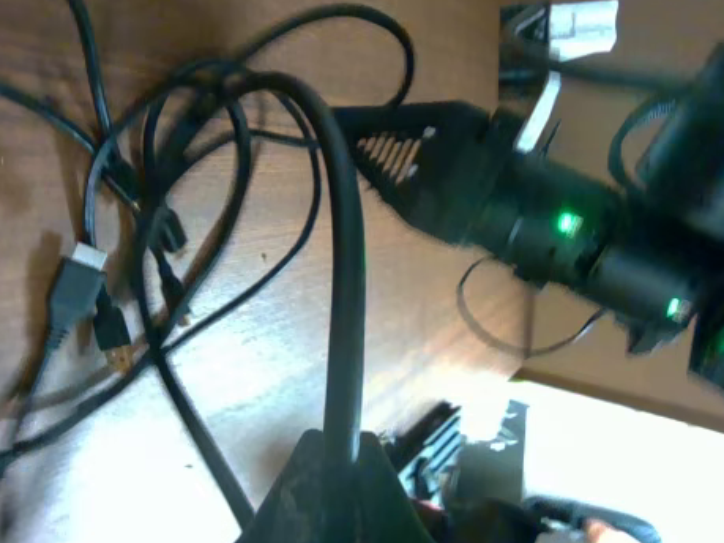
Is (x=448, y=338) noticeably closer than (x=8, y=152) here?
No

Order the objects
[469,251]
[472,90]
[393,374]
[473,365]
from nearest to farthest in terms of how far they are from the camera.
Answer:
1. [393,374]
2. [472,90]
3. [469,251]
4. [473,365]

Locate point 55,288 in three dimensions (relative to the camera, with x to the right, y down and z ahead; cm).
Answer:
(-14.5, 0.8, 23.7)

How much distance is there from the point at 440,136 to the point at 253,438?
0.795 feet

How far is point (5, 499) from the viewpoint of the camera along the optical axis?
23.0 cm

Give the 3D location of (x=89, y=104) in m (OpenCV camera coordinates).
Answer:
(-0.131, -0.080, 0.242)

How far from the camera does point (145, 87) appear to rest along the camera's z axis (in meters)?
0.265

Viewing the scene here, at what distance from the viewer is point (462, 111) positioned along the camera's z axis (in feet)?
0.836

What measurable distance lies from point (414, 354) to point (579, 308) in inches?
18.60

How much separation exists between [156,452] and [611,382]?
32.40 inches

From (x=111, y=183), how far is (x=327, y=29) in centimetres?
20.7

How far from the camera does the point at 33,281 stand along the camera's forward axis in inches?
9.07

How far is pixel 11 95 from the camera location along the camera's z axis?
21.4 cm

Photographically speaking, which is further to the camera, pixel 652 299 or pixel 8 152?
pixel 652 299

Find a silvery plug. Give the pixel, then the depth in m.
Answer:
(79,286), 0.243 m

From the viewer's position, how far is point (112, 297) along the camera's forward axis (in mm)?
263

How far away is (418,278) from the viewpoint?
1.755 feet

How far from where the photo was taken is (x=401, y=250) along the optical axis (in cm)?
50.0
